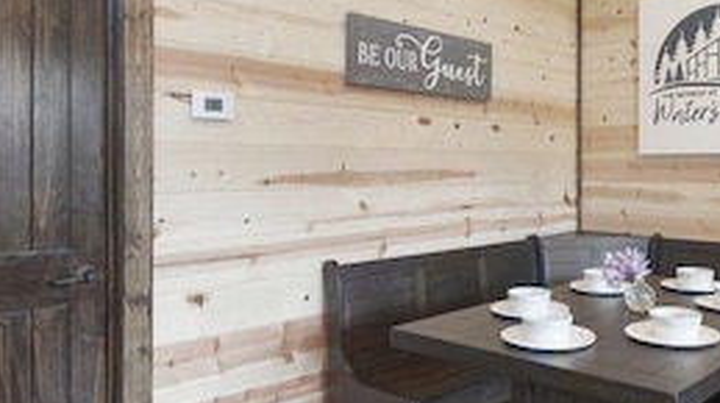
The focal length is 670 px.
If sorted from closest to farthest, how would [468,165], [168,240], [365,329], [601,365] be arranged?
1. [601,365]
2. [168,240]
3. [365,329]
4. [468,165]

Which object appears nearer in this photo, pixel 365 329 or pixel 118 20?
pixel 118 20

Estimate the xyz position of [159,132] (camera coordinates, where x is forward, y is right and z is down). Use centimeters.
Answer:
(236, -62, -23)

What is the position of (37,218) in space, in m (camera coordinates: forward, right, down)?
(2.27, -0.94, 0.04)

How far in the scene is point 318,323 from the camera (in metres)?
2.80

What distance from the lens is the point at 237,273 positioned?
2.57 meters

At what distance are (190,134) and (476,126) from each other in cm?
152

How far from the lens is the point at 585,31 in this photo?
3.92m

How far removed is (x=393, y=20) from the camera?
2.99 m

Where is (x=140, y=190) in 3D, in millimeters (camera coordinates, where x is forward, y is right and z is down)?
(2320, -663, -42)

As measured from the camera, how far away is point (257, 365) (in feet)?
8.64

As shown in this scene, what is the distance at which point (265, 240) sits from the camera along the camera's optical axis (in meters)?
2.64

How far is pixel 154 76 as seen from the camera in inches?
92.0

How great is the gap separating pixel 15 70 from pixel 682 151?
3010mm

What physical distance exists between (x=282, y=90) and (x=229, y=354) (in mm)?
991

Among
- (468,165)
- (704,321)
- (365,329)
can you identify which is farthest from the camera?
(468,165)

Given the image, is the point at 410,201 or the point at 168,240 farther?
the point at 410,201

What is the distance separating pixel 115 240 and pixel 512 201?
2029 millimetres

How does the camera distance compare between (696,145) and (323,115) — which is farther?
(696,145)

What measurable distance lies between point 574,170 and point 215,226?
2.35 m

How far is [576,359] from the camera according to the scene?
5.61 feet

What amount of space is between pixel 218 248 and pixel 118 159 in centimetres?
44

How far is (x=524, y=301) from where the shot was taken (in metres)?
2.19
